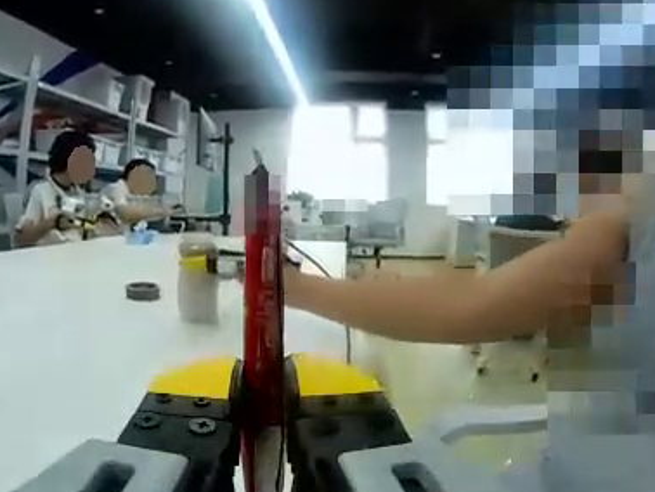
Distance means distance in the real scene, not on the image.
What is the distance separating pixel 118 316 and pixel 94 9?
3.078 m

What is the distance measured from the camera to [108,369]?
15.88 inches

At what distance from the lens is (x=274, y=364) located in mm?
108

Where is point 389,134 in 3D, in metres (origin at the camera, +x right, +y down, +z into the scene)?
(0.843, -1.453, 4.665)

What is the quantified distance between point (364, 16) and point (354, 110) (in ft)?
6.090

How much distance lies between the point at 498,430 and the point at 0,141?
3374 mm

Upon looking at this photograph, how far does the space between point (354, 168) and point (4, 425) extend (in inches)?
183.75

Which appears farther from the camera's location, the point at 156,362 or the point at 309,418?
the point at 156,362

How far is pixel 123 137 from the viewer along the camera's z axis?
328.8 centimetres

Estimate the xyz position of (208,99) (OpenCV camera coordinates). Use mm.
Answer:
(-1704, -2110, 4807)

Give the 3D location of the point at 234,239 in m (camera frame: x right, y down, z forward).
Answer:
(-0.458, -0.026, 1.778)

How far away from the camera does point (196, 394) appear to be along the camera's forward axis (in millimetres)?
84

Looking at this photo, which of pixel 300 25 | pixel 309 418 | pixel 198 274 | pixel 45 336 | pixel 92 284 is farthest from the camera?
pixel 300 25

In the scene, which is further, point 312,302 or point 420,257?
point 420,257

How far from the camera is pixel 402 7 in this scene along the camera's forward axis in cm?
259.3

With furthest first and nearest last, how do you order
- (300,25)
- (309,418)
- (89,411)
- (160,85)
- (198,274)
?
(160,85) → (300,25) → (198,274) → (89,411) → (309,418)

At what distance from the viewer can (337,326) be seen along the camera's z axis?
683 mm

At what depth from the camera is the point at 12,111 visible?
79.40 inches

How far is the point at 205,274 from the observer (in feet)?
2.016

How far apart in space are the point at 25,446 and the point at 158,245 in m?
1.450

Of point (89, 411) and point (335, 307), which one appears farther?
point (335, 307)

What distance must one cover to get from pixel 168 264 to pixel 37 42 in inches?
118.07

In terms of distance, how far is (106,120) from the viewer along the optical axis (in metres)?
3.067
